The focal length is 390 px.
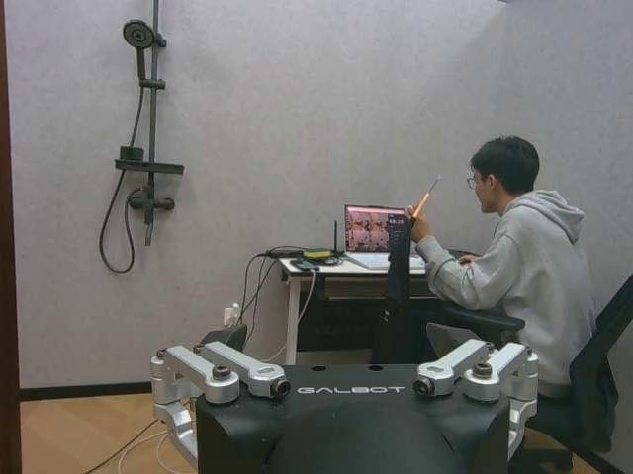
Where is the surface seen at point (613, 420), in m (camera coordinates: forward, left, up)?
(1.213, -0.921, -0.552)

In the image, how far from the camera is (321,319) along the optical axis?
1.87 m

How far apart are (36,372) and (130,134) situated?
3.826ft

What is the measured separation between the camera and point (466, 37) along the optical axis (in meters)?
2.10

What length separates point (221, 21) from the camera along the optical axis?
5.813 feet

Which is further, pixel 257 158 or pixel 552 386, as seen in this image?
pixel 257 158

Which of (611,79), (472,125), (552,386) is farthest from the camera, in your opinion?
(472,125)

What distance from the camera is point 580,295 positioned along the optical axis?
3.759 ft

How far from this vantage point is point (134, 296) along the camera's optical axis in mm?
1836

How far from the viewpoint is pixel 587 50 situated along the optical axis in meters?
1.67

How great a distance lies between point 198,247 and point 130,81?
794mm

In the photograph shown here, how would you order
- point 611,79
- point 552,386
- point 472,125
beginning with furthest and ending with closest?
1. point 472,125
2. point 611,79
3. point 552,386

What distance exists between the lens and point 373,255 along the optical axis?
182.9 centimetres

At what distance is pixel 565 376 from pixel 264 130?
1.55 m

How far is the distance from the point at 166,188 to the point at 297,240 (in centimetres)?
67.1

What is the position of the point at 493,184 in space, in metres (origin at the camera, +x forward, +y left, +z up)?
(1.291, -0.579, 0.196)

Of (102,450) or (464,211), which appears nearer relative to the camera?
(102,450)

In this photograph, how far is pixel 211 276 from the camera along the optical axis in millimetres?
1918

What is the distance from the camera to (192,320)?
75.71 inches

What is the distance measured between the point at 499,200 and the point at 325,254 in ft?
2.41

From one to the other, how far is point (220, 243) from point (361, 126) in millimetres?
928

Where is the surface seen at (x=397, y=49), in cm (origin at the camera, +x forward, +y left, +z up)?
(200.7, -40.8, 99.8)

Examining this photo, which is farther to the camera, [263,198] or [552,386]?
[263,198]
